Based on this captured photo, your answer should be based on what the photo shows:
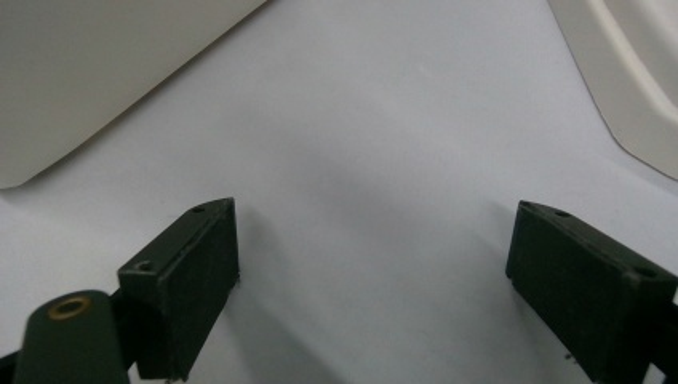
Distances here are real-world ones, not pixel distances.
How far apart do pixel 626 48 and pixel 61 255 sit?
0.218 metres

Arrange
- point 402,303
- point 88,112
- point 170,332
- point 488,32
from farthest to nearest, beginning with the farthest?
point 488,32 > point 88,112 > point 402,303 > point 170,332

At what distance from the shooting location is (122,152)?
0.369 feet

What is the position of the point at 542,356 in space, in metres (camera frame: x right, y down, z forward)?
(0.051, 0.041, 0.086)

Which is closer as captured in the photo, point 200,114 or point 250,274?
point 250,274

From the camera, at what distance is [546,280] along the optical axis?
0.079 m

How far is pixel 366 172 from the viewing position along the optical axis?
11.0cm

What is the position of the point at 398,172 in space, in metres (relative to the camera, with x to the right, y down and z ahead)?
(0.019, -0.006, 0.110)

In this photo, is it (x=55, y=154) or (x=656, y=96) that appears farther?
(x=656, y=96)

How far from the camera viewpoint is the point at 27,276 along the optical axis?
0.092 metres

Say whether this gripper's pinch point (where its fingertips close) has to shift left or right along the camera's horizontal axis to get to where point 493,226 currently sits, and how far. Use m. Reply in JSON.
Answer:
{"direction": "right", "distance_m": 0.036}

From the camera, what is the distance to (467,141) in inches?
5.18

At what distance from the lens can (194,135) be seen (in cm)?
11.7

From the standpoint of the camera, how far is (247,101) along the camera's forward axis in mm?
126

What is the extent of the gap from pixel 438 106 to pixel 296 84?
57 millimetres

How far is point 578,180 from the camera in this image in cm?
12.6

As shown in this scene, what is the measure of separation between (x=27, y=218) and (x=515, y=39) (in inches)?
7.56

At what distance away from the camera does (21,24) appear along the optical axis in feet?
0.298

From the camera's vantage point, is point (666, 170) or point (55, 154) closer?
point (55, 154)

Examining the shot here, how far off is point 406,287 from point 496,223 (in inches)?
1.31

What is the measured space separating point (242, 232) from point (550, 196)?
96 mm

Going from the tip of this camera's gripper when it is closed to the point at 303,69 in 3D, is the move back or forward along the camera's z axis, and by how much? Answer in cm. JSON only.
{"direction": "forward", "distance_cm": 3.1}

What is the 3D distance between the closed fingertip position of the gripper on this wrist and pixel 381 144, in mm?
24

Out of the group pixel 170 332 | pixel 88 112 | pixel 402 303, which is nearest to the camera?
pixel 170 332

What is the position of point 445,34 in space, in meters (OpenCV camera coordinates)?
(0.047, -0.070, 0.153)

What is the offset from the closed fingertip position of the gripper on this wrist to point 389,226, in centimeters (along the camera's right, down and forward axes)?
(0.6, 0.3, -1.2)
